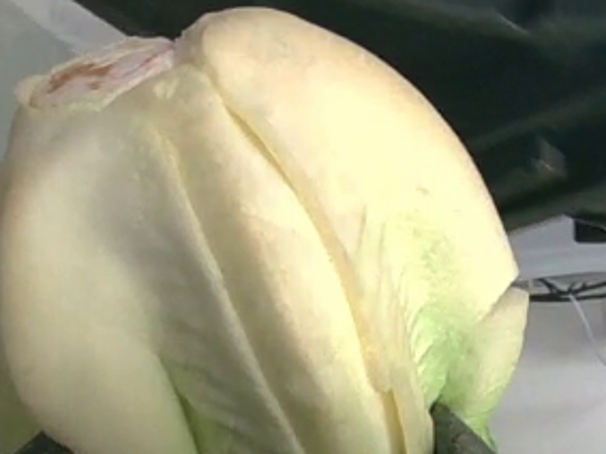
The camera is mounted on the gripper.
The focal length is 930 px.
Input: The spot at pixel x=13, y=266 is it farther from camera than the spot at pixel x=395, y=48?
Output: No.
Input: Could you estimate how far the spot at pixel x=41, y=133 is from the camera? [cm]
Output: 10.9 centimetres.
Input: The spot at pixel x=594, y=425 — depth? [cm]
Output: 140.6 centimetres.
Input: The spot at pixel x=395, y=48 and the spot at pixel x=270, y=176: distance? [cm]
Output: 6.9 centimetres.
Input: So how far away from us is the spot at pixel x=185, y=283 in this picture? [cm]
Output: 10.4 centimetres.
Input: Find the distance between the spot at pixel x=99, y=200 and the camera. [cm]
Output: 10.5 centimetres.
